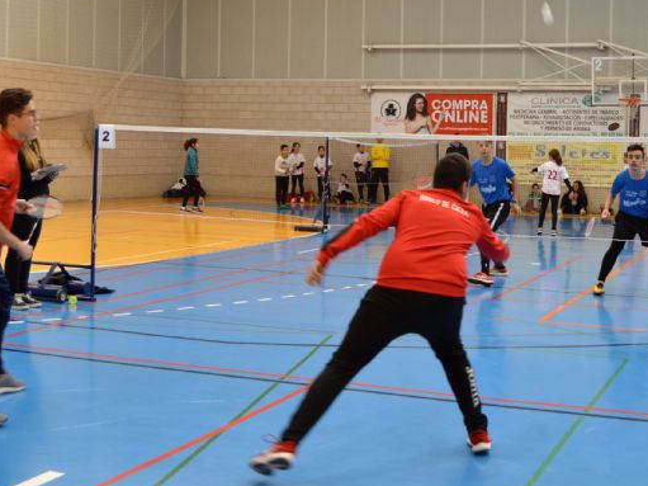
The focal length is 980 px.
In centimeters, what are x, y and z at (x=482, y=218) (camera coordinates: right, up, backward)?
(101, 15, -627)

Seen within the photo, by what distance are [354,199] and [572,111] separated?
24.1 feet

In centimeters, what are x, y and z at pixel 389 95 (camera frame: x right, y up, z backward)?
(220, 492, -3293)

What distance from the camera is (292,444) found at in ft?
18.7

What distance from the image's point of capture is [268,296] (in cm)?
1308

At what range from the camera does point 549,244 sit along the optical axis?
820 inches

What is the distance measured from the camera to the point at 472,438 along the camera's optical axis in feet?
20.6

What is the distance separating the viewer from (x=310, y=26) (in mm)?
33796

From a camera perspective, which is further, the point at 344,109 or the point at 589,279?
the point at 344,109

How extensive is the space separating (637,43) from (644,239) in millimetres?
18509

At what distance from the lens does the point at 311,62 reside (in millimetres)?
33862

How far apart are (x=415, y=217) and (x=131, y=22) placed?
2857 centimetres

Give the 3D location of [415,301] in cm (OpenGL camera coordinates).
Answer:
(54, -35, -584)

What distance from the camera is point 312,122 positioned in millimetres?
34055

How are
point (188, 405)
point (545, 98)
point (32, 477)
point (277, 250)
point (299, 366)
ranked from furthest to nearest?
1. point (545, 98)
2. point (277, 250)
3. point (299, 366)
4. point (188, 405)
5. point (32, 477)

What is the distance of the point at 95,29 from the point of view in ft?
103

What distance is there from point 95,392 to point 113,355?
1.37 m

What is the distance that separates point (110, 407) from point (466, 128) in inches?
1023

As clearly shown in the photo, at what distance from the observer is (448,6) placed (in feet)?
105

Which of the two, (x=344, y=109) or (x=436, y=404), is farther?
(x=344, y=109)

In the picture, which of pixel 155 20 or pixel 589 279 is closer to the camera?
pixel 589 279

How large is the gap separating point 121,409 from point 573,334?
5.44 m

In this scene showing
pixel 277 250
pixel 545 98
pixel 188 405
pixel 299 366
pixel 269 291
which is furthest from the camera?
pixel 545 98
